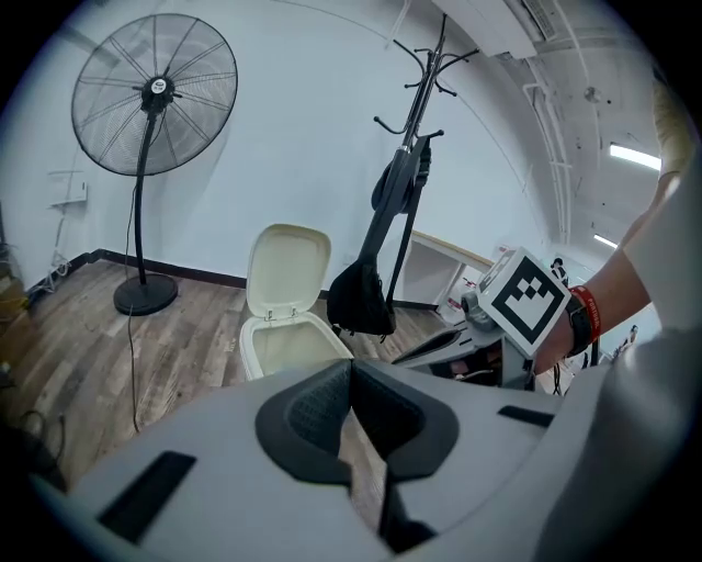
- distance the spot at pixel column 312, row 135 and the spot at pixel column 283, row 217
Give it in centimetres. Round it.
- 56 centimetres
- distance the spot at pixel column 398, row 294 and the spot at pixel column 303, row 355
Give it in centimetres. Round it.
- 131 centimetres
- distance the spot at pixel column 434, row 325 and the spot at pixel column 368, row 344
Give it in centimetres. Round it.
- 100 centimetres
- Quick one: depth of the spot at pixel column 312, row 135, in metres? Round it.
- 0.83 metres
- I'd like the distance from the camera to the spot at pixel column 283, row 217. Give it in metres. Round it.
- 1.00 metres
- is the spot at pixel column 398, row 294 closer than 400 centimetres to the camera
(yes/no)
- yes
